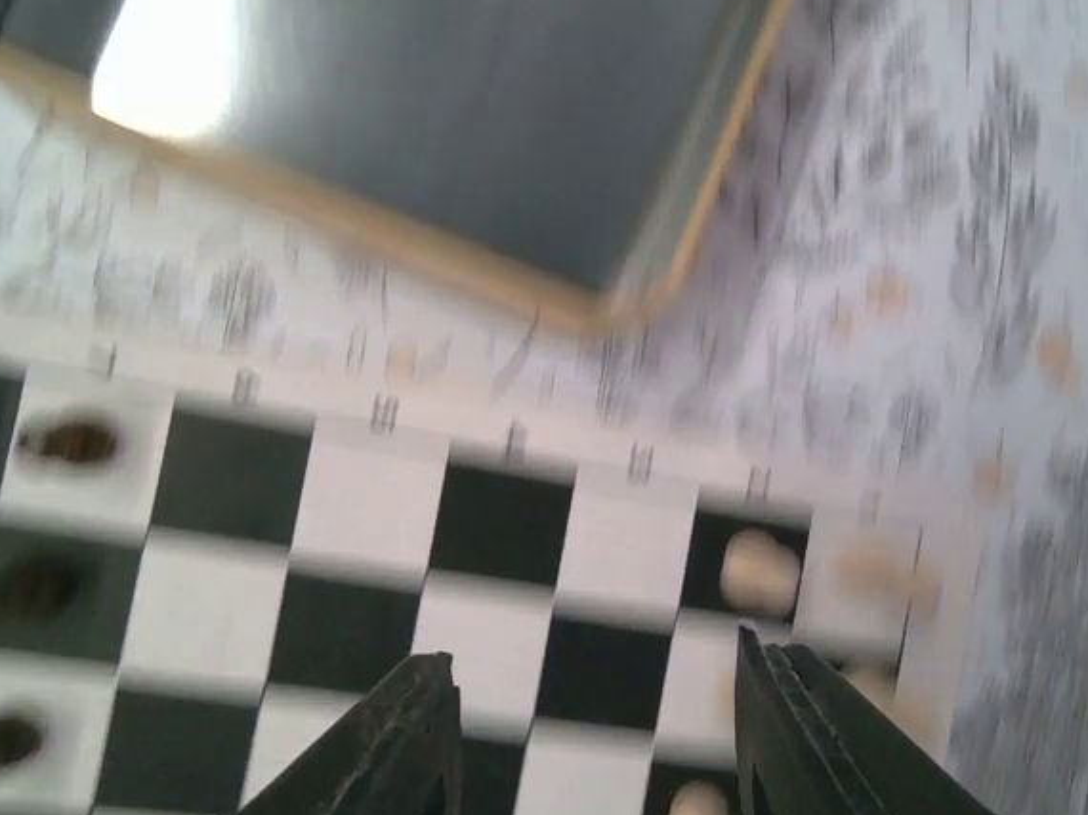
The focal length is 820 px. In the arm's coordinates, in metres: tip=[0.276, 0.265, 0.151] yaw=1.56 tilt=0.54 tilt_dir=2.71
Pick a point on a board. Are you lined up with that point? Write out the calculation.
Board: at (334, 520)
Spot straight below the gripper: (504, 546)
Gap right in the picture ≈ -0.046 m
Gap up in the picture ≈ 0.009 m
Picture right, in the arm's axes = (cos(yaw), sin(yaw)) = (cos(1.56), sin(1.56)) = (0.011, 1.000)
Picture up, in the arm's axes = (-sin(yaw), cos(yaw)) = (-1.000, 0.011)
Move = gap right × picture right + gap up × picture up = -0.046 × (0.011, 1.000) + 0.009 × (-1.000, 0.011) = (-0.010, -0.046) m
Goal = tip + move = (0.276, 0.265) + (-0.010, -0.046) = (0.266, 0.219) m
Distance to move = √((-0.010)² + (-0.046)²) = 0.047 m
Lined up (within 0.02 m)? 0.047 ≥ 0.02, so no
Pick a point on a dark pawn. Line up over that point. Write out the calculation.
Dark pawn: at (2, 741)
Spot straight below the gripper: (504, 546)
Gap right in the picture ≈ -0.128 m
Gap up in the picture ≈ -0.045 m
Picture right, in the arm's axes = (cos(yaw), sin(yaw)) = (cos(1.56), sin(1.56)) = (0.011, 1.000)
Picture up, in the arm's axes = (-sin(yaw), cos(yaw)) = (-1.000, 0.011)
Move = gap right × picture right + gap up × picture up = -0.128 × (0.011, 1.000) + (-0.045) × (-1.000, 0.011) = (0.044, -0.128) m
Goal = tip + move = (0.276, 0.265) + (0.044, -0.128) = (0.320, 0.137) m
Distance to move = √(0.044² + (-0.128)²) = 0.135 m
Lined up already (within 0.02 m)? 0.135 ≥ 0.02, so no
